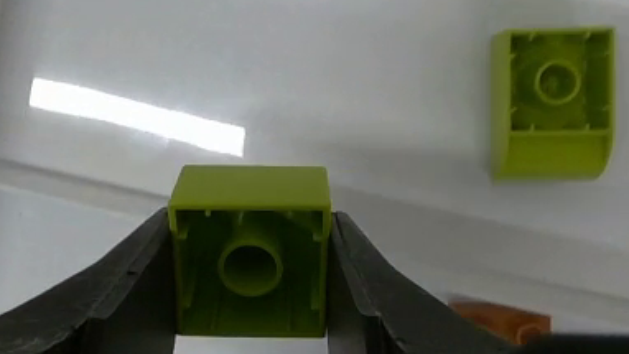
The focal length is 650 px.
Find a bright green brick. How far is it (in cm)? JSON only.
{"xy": [251, 224], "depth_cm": 12.9}
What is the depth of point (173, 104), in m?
0.222
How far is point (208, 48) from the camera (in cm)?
22.0
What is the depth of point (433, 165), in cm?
21.7
